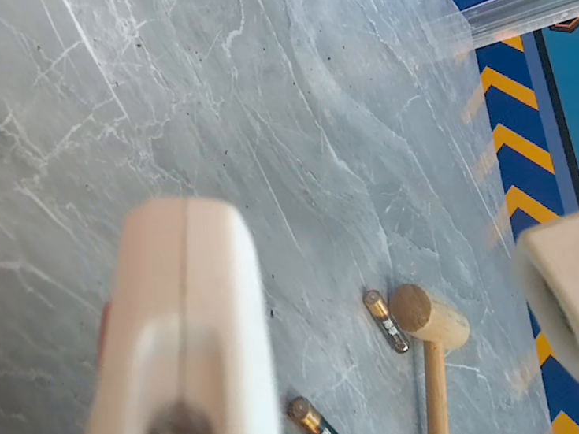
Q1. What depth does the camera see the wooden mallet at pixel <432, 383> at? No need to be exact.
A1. 38 centimetres

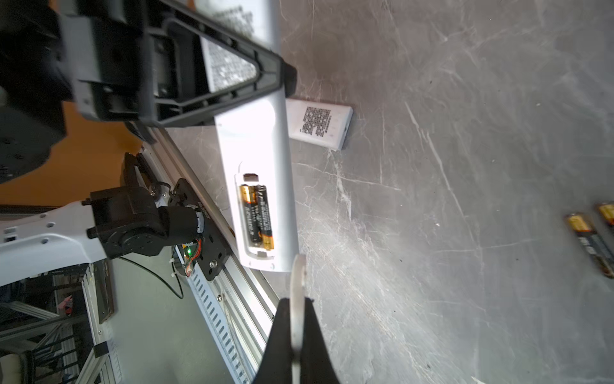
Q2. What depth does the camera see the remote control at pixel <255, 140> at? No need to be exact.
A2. 14 centimetres

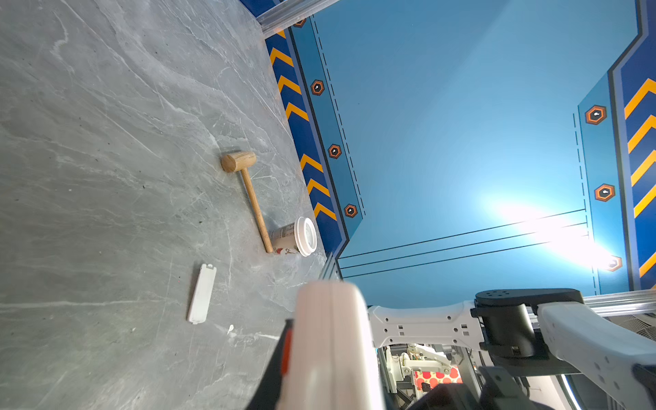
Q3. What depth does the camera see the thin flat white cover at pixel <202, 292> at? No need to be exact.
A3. 28 centimetres

